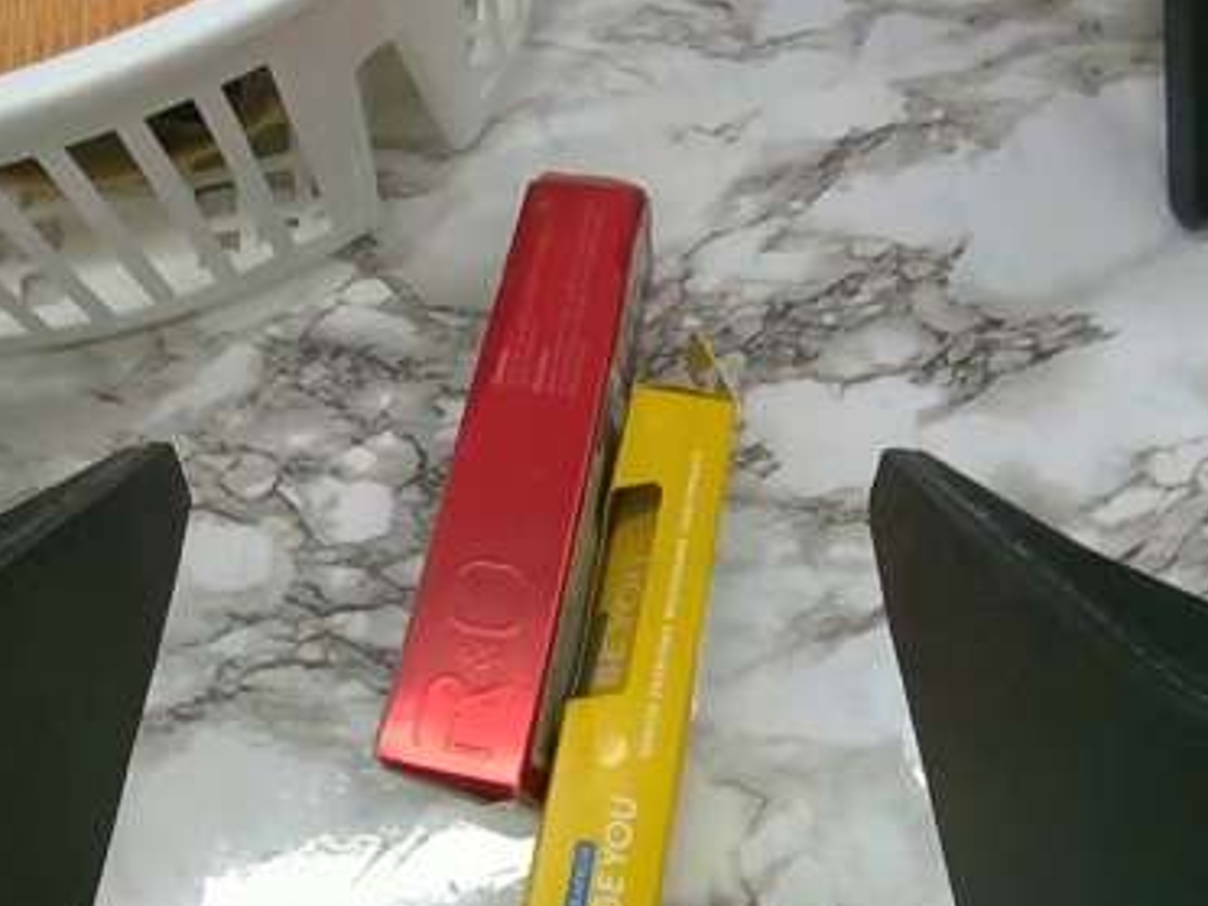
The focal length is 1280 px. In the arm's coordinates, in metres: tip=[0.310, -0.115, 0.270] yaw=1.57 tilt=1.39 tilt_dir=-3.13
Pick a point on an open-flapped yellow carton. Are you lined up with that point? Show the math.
Open-flapped yellow carton: at (612, 793)
Where the gripper would land if lowered vertically: (591, 792)
Offset right in the picture ~ 0.005 m
Offset up in the picture ~ -0.001 m
Picture right, in the arm's axes = (cos(yaw), sin(yaw)) = (cos(1.57), sin(1.57)) = (0.001, 1.000)
Picture up, in the arm's axes = (-sin(yaw), cos(yaw)) = (-1.000, 0.001)
Move = offset right * picture right + offset up * picture up = 0.005 * (0.001, 1.000) + (-0.001) * (-1.000, 0.001) = (0.001, 0.005) m
Goal = tip + move = (0.310, -0.115) + (0.001, 0.005) = (0.311, -0.110) m
Length of the move = sqrt(0.001**2 + 0.005**2) = 0.005 m
Lined up (within 0.02 m)? 0.005 < 0.02, so yes
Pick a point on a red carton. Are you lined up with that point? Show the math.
Red carton: at (488, 654)
Where the gripper would land if lowered vertically: (591, 792)
Offset right in the picture ~ -0.027 m
Offset up in the picture ~ 0.034 m
Picture right, in the arm's axes = (cos(yaw), sin(yaw)) = (cos(1.57), sin(1.57)) = (0.001, 1.000)
Picture up, in the arm's axes = (-sin(yaw), cos(yaw)) = (-1.000, 0.001)
Move = offset right * picture right + offset up * picture up = -0.027 * (0.001, 1.000) + 0.034 * (-1.000, 0.001) = (-0.034, -0.027) m
Goal = tip + move = (0.310, -0.115) + (-0.034, -0.027) = (0.276, -0.142) m
Length of the move = sqrt((-0.034)**2 + (-0.027)**2) = 0.043 m
Lined up (within 0.02 m)? 0.043 >= 0.02, so no
